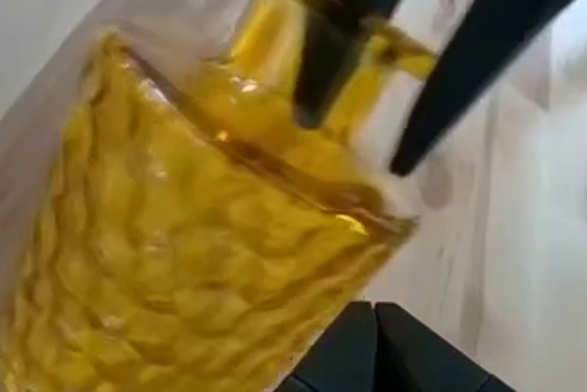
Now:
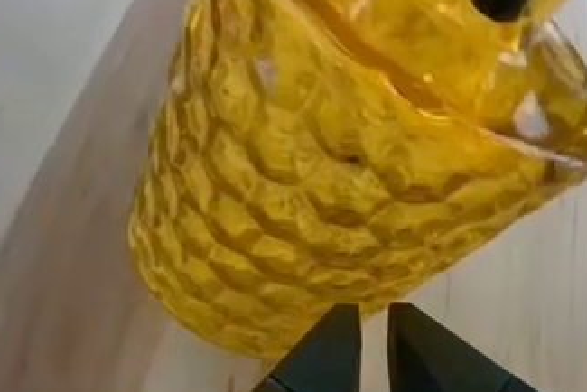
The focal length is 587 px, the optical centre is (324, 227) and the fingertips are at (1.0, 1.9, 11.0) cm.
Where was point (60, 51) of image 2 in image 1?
[0, 61]
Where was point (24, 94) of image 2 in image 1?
out of view
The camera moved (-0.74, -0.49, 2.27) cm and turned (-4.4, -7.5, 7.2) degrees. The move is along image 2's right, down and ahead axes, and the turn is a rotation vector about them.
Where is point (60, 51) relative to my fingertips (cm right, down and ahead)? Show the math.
In image 1: (0, 61)
Lens distortion: small, but there's too little parallax to triangulate reliably
Depth ≈ 16.5 cm
Right of the camera = (x − centre x) × depth / focal length = (60 − 324) × 16.5 / 587 = -7.4 cm
Down from the camera = (y − centre y) × depth / focal length = (51 − 227) × 16.5 / 587 = -4.9 cm
From the fingertips = (right, down, depth) − fingertips = (-7.4, -4.9, 16.5) − (1.0, 1.9, 11.0) = (-8.4, -6.8, 5.5) cm
Is that point where the fingertips would close? no
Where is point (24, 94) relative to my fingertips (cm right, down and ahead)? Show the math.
In image 1: out of view, so can't triangulate
Depth ≈ 15.6 cm
Right of the camera = (x − centre x) × depth / focal length = (24 − 324) × 15.6 / 587 = -8.0 cm
Down from the camera = (y − centre y) × depth / focal length = (94 − 227) × 15.6 / 587 = -3.5 cm
From the fingertips = (right, down, depth) − fingertips = (-8.0, -3.5, 15.6) − (1.0, 1.9, 11.0) = (-9.0, -5.4, 4.6) cm
Is that point where the fingertips would close? no
